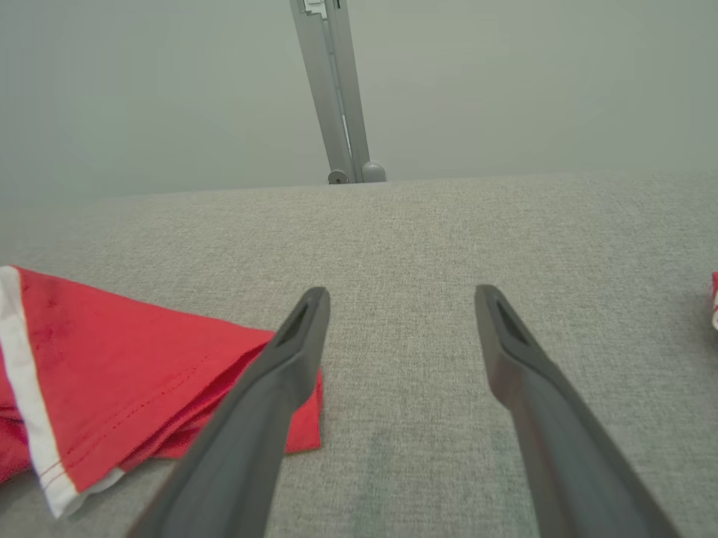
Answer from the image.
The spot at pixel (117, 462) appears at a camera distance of 13.8 centimeters.
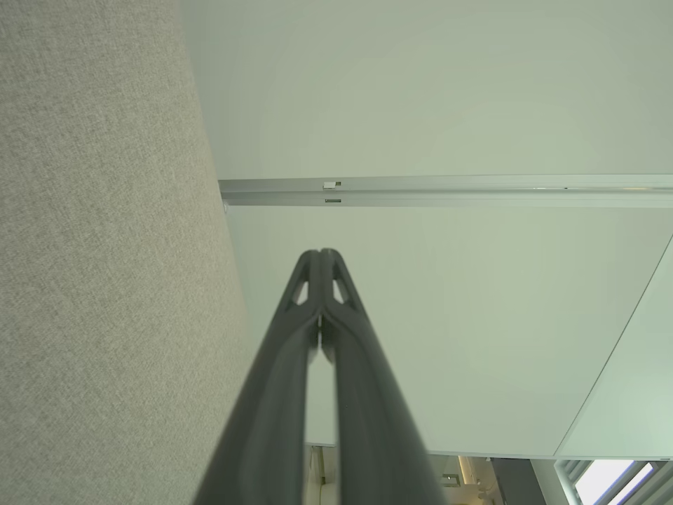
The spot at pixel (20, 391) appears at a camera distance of 13.9 centimeters.
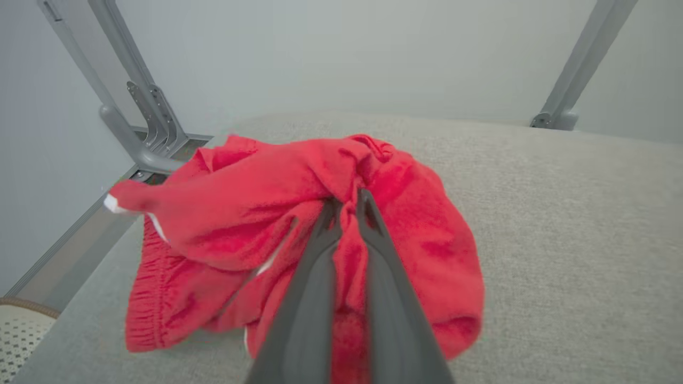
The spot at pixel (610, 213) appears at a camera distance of 18.2 centimeters.
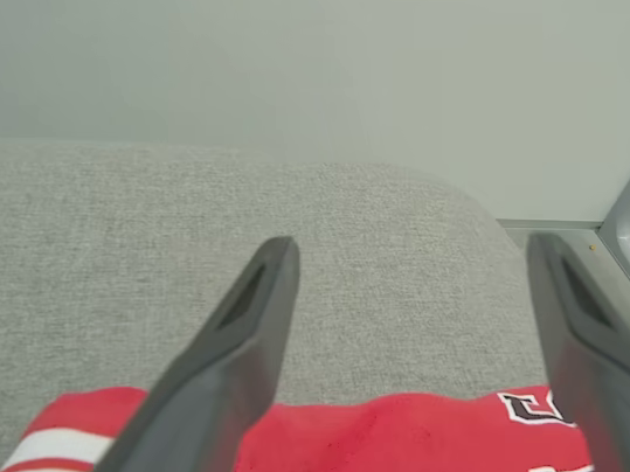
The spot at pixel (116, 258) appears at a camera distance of 23.7 centimeters.
